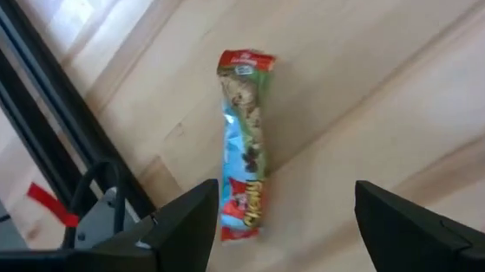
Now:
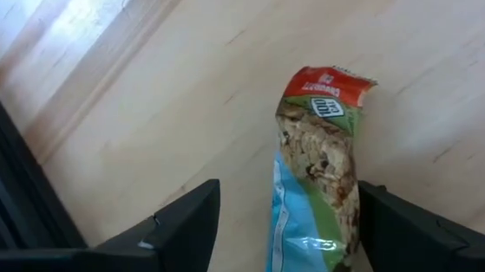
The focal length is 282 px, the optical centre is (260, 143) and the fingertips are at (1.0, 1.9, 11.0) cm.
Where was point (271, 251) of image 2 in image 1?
[224, 149]
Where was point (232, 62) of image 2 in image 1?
[204, 47]
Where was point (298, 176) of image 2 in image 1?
[230, 105]
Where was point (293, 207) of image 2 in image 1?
[230, 122]
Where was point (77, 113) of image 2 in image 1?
[115, 85]
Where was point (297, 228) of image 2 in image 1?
[233, 133]
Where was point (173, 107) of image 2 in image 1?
[172, 77]
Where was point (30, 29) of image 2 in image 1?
[85, 31]
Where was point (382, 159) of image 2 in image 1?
[282, 98]
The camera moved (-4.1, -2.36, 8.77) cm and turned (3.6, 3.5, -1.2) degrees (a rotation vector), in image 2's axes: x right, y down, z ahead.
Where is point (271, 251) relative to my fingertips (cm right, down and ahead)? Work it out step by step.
Same point in image 1: (224, 149)
Lens distortion: small
With the camera's turn undone = (224, 149) rotated by (-3.6, -3.5, 1.2) degrees = (206, 166)
Disparity in y = 166 - 251 = -85 px
Pixels from centre = 166 - 143 = 23 px
Depth = (focal length × move down - pixels from centre × move ahead) / disparity = (282 × (-2.36) - 23 × 8.77) / (-85) = (-665.52 - 201.71) / (-85) = -867.23 / (-85) = 10.2 cm
Right of the camera = (x - centre x) × depth / focal length = (271 - 260) × 10.2 / 282 = 0.4 cm
Down from the camera = (y - centre y) × depth / focal length = (251 - 143) × 10.2 / 282 = 3.9 cm
Offset = (right, down, depth) - fingertips = (0.4, 3.9, 10.2) - (1.0, 1.9, 11.0) = (-0.6, 2.0, -0.8) cm
If I closed now, would that point be between the fingertips? maybe
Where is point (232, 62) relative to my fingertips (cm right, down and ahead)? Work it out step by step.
Same point in image 1: (204, 47)
Lens distortion: small
With the camera's turn undone = (204, 47) rotated by (-3.6, -3.5, 1.2) degrees = (189, 64)
Disparity in x = 189 - 232 = -43 px
Pixels from centre = 189 - 260 = -71 px
Depth = (focal length × move right - pixels from centre × move ahead) / disparity = (282 × (-4.1) - (-71) × 8.77) / (-43) = (-1156.2 - (-622.67)) / (-43) = -533.53 / (-43) = 12.4 cm
Right of the camera = (x - centre x) × depth / focal length = (232 - 260) × 12.4 / 282 = -1.2 cm
Down from the camera = (y - centre y) × depth / focal length = (62 - 143) × 12.4 / 282 = -3.6 cm
Offset = (right, down, depth) - fingertips = (-1.2, -3.6, 12.4) - (1.0, 1.9, 11.0) = (-2.2, -5.5, 1.4) cm
If I closed now, would that point be between the fingertips? no
